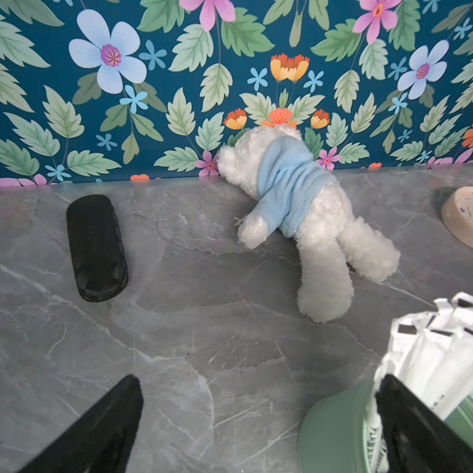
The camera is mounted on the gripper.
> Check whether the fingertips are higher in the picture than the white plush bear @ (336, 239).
No.
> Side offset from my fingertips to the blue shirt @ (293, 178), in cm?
Best guess: 4.1 centimetres to the right.
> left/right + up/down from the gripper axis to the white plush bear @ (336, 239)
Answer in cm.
In the gripper frame, pointing the fingers straight at the white plush bear @ (336, 239) calls for a shift of 10.0 centimetres to the right and 7.9 centimetres down.
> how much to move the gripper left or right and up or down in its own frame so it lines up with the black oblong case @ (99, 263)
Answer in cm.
In the gripper's frame, pointing the fingers straight at the black oblong case @ (99, 263) calls for a shift of 21.0 centimetres to the left and 9.2 centimetres down.
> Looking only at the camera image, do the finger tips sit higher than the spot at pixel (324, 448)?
Yes.
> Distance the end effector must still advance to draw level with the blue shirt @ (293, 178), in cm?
Something like 30.1 centimetres.
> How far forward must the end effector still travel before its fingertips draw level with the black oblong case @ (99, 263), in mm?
Estimated 226 millimetres.
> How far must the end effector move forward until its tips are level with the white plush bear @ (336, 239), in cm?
The white plush bear @ (336, 239) is 26.4 centimetres ahead.
